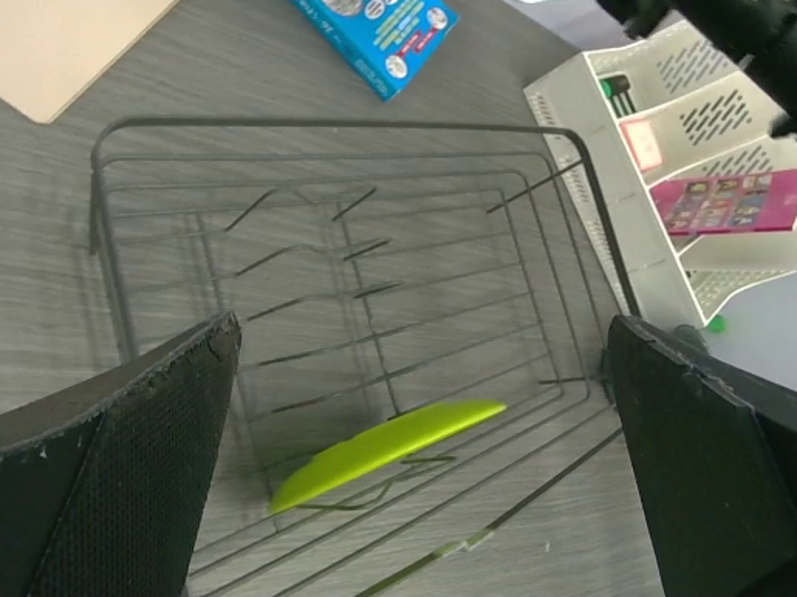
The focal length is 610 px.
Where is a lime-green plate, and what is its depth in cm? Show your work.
Location: (423, 427)
Edges: (275, 493), (479, 400)
Size in pixels = sqrt((479 - 275)^2 + (493 - 400)^2) = 224 px
Real size: about 12.0 cm
Depth = focal length * real size / size in pixels = 610 * 12.0 / 224 = 32.7 cm
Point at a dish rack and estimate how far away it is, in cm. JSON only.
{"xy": [403, 266], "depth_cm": 51.3}
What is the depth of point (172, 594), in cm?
11.0
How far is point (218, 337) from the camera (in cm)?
13.6
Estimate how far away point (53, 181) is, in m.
0.353
